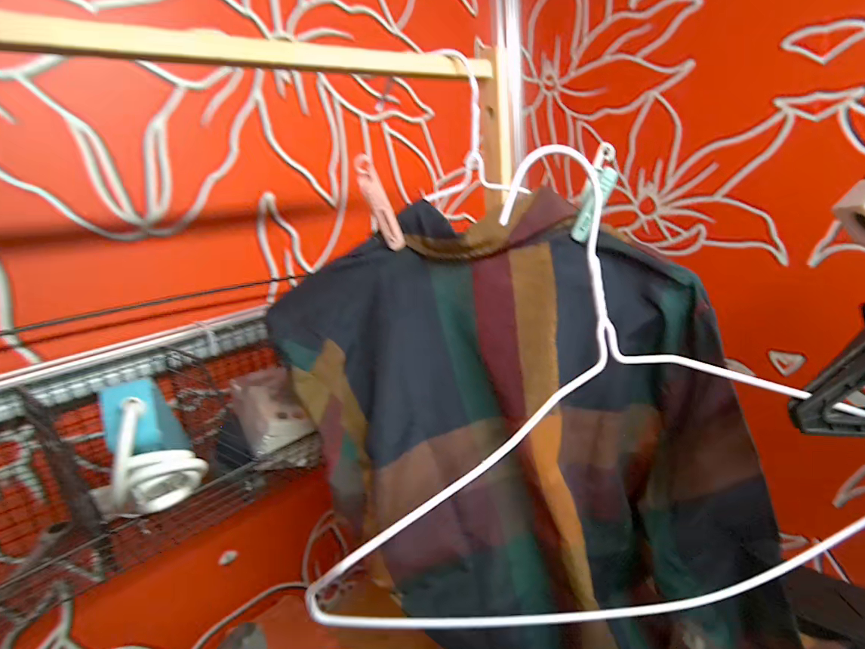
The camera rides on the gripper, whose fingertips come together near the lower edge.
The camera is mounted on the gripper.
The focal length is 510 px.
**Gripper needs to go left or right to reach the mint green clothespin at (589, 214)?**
Right

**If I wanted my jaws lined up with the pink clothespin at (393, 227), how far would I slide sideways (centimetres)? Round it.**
Left 6 centimetres

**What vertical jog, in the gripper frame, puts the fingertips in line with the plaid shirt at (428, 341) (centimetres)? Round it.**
Down 9 centimetres

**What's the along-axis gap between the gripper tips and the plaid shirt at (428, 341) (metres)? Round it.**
0.33 metres

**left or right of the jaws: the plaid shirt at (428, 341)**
Left

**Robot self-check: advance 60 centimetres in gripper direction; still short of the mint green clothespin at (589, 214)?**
No

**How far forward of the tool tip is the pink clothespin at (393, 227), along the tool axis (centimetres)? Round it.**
34 centimetres

